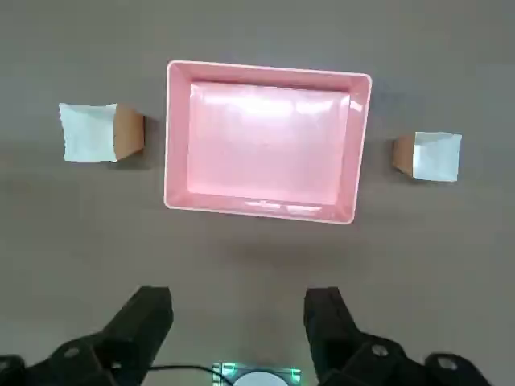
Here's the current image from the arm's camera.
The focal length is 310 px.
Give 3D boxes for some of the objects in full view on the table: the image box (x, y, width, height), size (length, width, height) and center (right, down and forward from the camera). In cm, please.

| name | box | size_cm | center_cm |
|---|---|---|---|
| pink plastic tray | [164, 61, 208, 163] | [32.6, 24.5, 8.5] | [1.2, -8.8, 55.8] |

